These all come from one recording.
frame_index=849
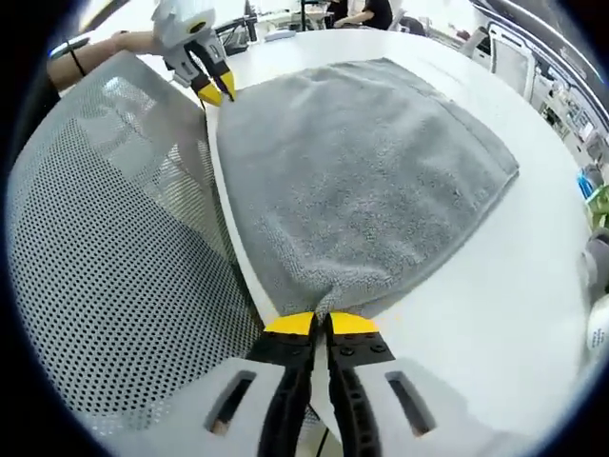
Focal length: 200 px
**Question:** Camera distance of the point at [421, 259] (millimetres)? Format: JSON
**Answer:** {"value_mm": 133}

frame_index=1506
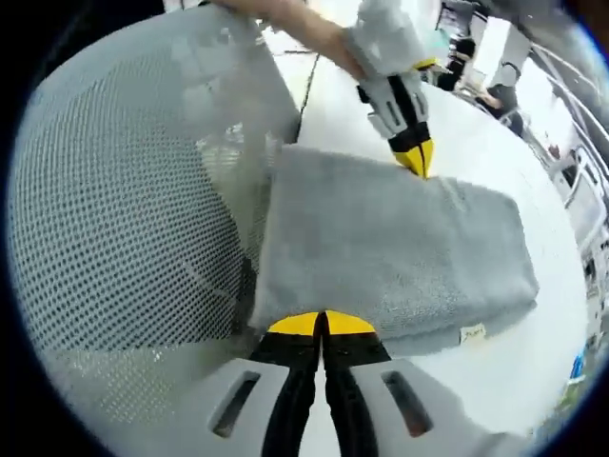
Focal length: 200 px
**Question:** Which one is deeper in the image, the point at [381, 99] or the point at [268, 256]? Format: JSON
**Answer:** {"value": "point at [381, 99]"}

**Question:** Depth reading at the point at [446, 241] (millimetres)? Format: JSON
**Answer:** {"value_mm": 169}

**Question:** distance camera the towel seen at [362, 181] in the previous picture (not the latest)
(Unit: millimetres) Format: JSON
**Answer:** {"value_mm": 165}

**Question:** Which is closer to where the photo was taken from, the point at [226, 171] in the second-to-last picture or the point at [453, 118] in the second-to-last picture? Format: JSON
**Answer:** {"value": "point at [226, 171] in the second-to-last picture"}

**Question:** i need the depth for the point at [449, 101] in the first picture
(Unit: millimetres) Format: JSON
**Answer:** {"value_mm": 244}

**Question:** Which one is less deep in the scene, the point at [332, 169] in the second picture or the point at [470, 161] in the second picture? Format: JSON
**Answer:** {"value": "point at [332, 169] in the second picture"}

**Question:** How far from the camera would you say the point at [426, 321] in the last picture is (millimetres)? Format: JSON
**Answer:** {"value_mm": 127}

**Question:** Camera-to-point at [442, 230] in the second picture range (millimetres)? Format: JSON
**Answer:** {"value_mm": 174}

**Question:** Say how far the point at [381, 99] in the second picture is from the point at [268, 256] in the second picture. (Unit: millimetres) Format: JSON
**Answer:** {"value_mm": 173}

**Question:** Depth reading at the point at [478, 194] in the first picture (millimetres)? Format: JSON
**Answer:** {"value_mm": 155}

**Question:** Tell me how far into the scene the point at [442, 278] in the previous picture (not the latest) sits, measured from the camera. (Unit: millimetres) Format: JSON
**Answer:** {"value_mm": 128}

